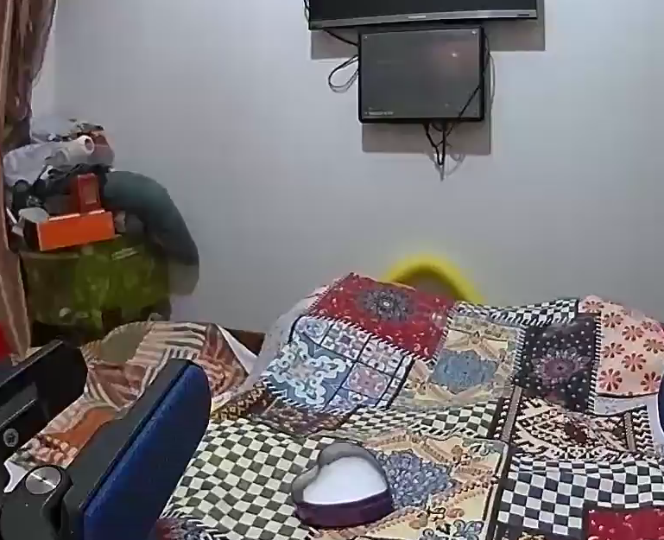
Question: What's the z-distance of the surface at (64,276) from the camera?
Answer: 1.71 m

Question: In this image, is the surface at (269,340) over 1.4 m away from the camera?
Answer: No

Question: how about the surface at (372,296), is it farther than 0.7 m from the camera
Answer: Yes

Question: Depth reading at the surface at (46,136)?
Answer: 1.99 m

Question: Estimate the camera's range to the surface at (615,146).
Answer: 1.40 m

Question: Give me the depth of the surface at (300,227).
Answer: 1.84 m

Question: Distance of the surface at (212,27) from the lens?
Answer: 1.78 m

